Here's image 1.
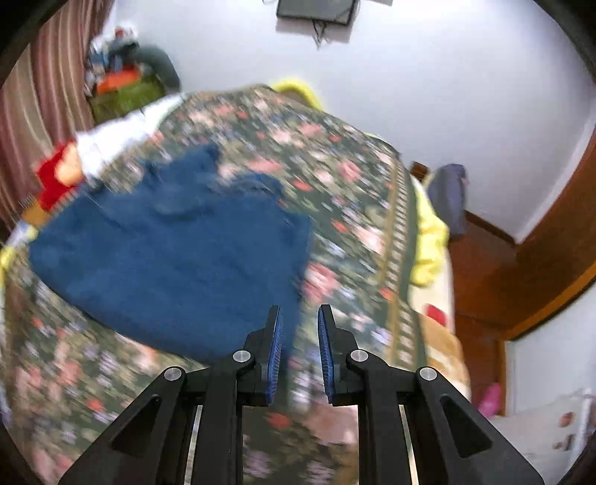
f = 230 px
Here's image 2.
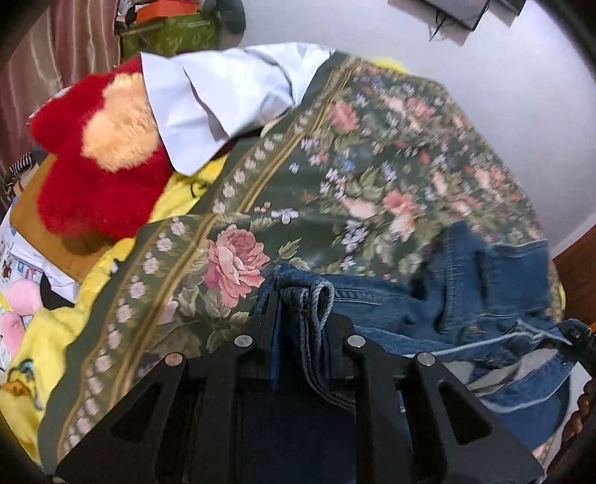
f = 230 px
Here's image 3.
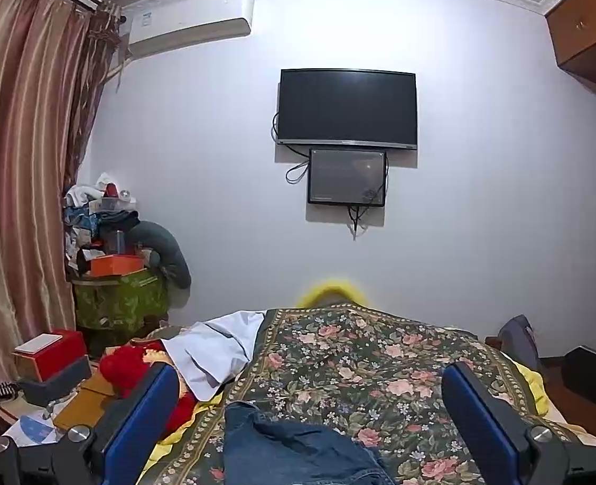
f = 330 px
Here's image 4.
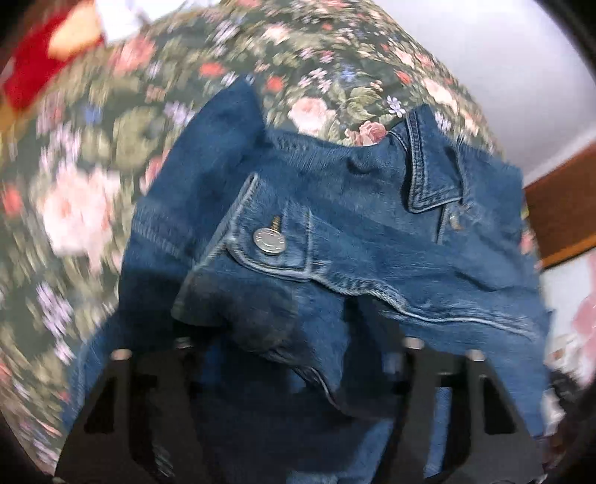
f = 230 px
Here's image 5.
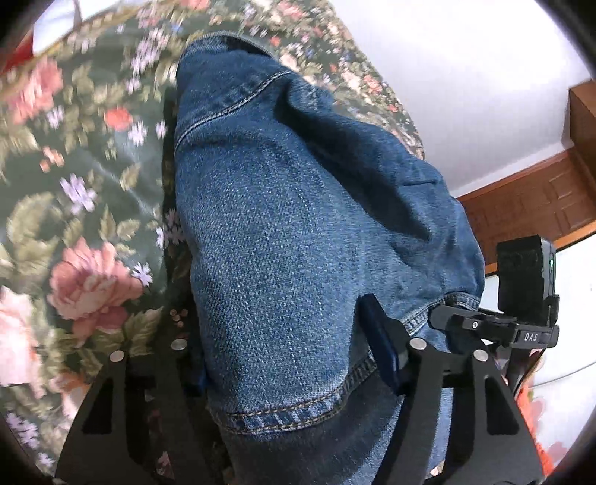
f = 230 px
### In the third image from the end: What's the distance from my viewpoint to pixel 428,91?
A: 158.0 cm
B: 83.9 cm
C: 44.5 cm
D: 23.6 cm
A

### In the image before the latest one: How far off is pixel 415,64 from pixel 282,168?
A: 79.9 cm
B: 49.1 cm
B

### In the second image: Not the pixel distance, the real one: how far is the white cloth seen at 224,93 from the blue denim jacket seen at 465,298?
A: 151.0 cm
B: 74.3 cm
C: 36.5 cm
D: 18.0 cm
C

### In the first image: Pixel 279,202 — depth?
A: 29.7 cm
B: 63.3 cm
A

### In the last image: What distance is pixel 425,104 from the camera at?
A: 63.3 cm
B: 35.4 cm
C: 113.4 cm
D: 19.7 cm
C

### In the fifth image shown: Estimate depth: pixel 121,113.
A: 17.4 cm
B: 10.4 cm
B

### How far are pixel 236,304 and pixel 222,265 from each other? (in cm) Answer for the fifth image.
1.5 cm

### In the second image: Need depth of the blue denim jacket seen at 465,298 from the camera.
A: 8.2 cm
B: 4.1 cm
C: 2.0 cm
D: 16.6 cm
D

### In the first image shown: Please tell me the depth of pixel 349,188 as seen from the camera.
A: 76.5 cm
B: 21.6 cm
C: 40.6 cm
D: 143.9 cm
C

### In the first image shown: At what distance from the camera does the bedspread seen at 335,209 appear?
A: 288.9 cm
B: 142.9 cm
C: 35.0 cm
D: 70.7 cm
C

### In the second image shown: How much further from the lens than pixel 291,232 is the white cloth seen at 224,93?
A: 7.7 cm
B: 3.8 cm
A

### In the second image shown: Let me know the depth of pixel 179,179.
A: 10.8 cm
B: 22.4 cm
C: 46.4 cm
B

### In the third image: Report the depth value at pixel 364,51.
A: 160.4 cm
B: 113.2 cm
A

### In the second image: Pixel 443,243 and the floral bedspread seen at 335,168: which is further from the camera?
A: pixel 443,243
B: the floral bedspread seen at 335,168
B

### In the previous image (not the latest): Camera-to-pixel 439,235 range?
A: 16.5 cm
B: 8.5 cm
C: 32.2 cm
A

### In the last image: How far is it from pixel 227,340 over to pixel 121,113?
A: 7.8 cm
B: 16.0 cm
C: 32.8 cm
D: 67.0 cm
B

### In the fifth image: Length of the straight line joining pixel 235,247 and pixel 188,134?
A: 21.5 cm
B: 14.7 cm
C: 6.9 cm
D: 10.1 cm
C

